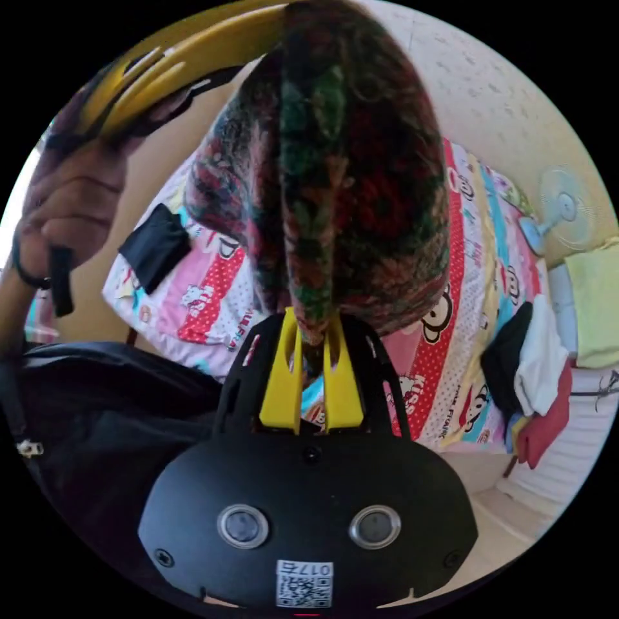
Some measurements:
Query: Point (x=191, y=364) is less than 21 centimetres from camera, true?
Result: No.
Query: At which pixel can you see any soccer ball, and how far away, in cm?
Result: I can't spot any soccer ball.
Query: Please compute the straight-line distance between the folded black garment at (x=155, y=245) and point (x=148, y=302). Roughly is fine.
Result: About 19 centimetres.
